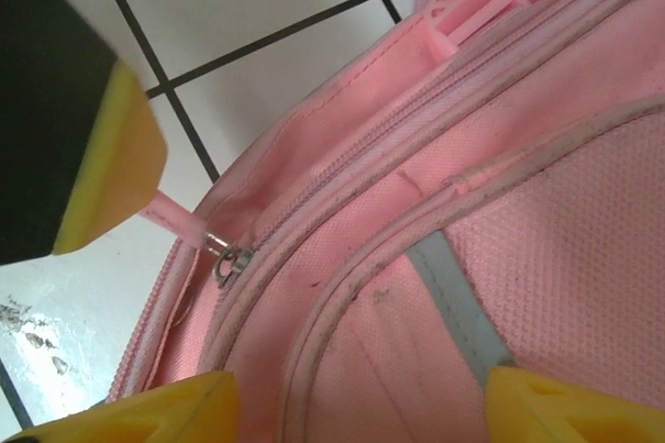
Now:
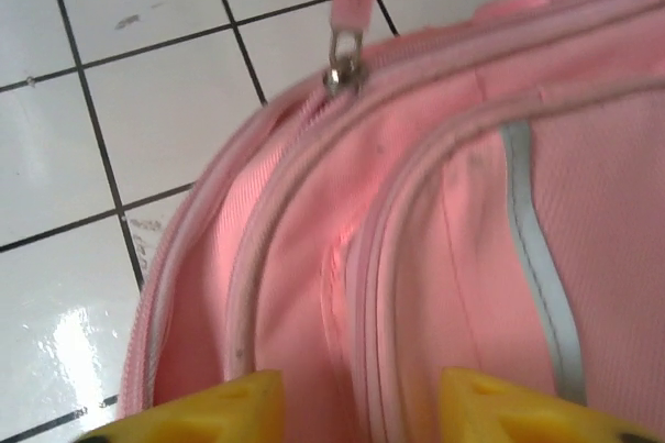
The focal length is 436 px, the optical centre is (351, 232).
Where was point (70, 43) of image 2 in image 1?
out of view
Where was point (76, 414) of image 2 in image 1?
out of view
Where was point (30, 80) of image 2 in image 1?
out of view
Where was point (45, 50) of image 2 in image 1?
out of view
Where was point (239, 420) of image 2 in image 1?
on the gripper
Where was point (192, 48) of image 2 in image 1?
out of view
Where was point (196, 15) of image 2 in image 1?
out of view
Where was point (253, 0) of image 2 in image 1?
out of view
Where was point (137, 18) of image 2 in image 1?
out of view
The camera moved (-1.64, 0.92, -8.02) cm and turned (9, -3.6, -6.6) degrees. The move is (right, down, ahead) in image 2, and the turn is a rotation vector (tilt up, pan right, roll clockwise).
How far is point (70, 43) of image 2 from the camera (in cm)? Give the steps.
Same point in image 1: out of view, so can't triangulate
Depth ≈ 27.5 cm
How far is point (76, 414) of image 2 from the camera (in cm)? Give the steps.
Same point in image 1: out of view, so can't triangulate
Depth ≈ 22.0 cm
